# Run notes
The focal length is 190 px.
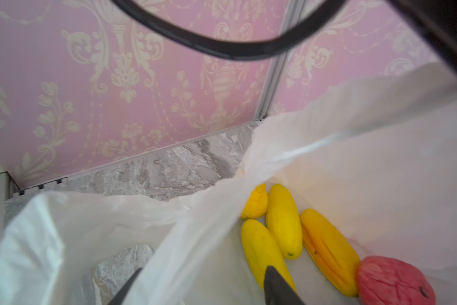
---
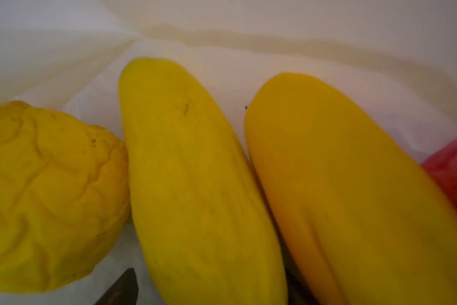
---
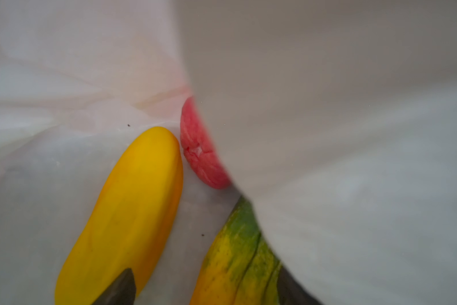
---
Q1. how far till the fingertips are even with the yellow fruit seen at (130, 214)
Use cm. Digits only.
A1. 3.4

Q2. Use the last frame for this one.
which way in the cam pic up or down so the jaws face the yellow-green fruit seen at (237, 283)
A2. down

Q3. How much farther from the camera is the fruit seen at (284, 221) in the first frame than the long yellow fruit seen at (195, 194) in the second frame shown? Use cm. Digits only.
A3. 25.0

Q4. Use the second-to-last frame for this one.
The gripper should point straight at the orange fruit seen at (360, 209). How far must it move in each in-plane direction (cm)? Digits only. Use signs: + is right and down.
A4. (+5.2, -4.8)

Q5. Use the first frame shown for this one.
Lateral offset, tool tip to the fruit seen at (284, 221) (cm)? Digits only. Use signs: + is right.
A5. +13.1

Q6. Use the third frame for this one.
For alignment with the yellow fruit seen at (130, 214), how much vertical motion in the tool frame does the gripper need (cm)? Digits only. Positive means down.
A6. -1.0

